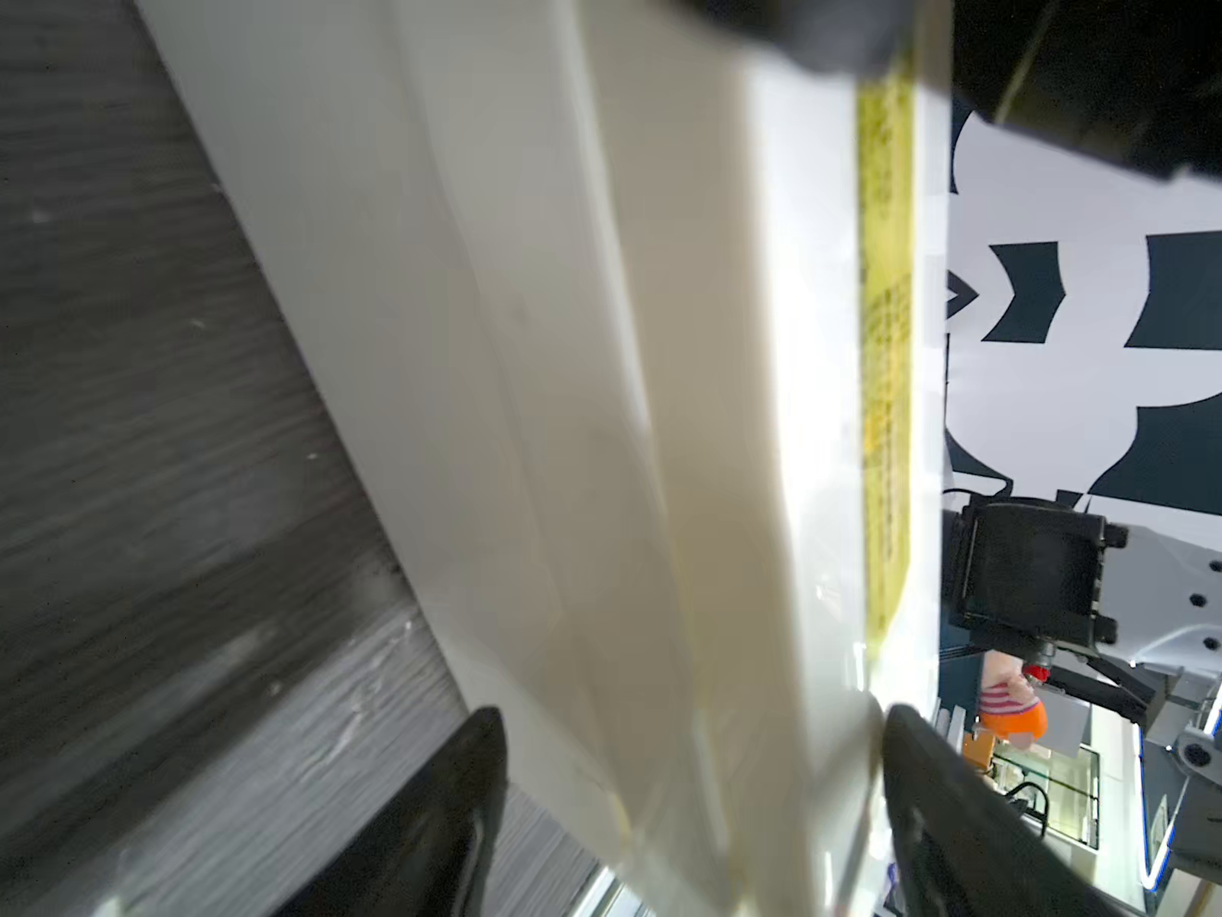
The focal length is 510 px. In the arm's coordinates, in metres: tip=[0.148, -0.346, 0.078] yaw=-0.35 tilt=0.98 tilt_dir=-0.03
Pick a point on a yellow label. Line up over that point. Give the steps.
Yellow label: at (885, 100)
Spot straight below the gripper: (679, 733)
Offset right in the picture: about 0.003 m
Offset up in the picture: about 0.094 m
Picture right, in the arm's axes = (cos(yaw), sin(yaw)) = (cos(-0.35), sin(-0.35)) = (0.939, -0.343)
Picture up, in the arm's axes = (-sin(yaw), cos(yaw)) = (0.343, 0.939)
Move = offset right * picture right + offset up * picture up = 0.003 * (0.939, -0.343) + 0.094 * (0.343, 0.939) = (0.035, 0.087) m
New position = tip + move = (0.148, -0.346) + (0.035, 0.087) = (0.183, -0.259) m
Distance to move = sqrt(0.035^2 + 0.087^2) = 0.094 m
Lined up before the move (within 0.02 m)? 0.094 >= 0.02, so no
